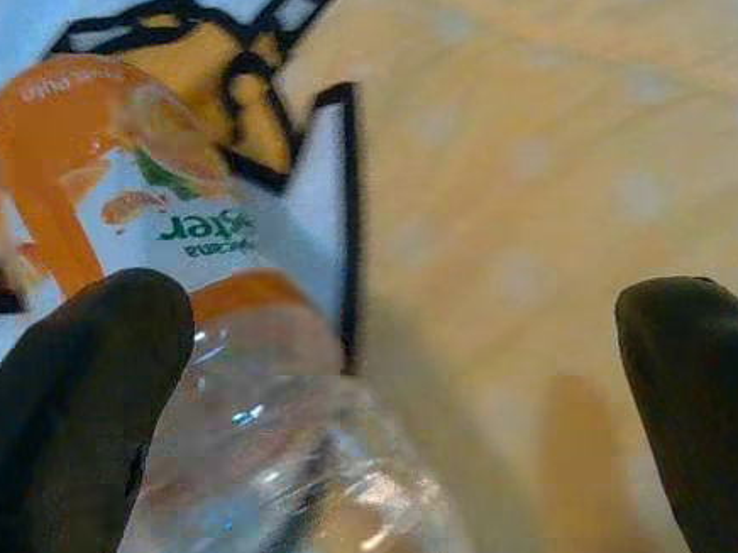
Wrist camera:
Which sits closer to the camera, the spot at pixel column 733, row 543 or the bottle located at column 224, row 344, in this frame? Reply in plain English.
Weighing the spot at pixel column 733, row 543 against the bottle located at column 224, row 344 for camera distance, the nearer is the spot at pixel column 733, row 543.

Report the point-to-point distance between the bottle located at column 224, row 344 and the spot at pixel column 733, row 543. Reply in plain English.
Between the bottle located at column 224, row 344 and the spot at pixel column 733, row 543, the distance is 3.0 inches.

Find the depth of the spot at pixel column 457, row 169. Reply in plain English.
The distance from the camera to the spot at pixel column 457, row 169 is 6.0 inches.

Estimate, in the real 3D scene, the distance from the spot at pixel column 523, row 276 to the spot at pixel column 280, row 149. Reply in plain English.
The Euclidean distance from the spot at pixel column 523, row 276 to the spot at pixel column 280, row 149 measures 2.6 inches.

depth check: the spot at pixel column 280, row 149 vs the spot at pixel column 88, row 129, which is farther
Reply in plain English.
Between the spot at pixel column 280, row 149 and the spot at pixel column 88, row 129, the greater distance from the camera belongs to the spot at pixel column 280, row 149.

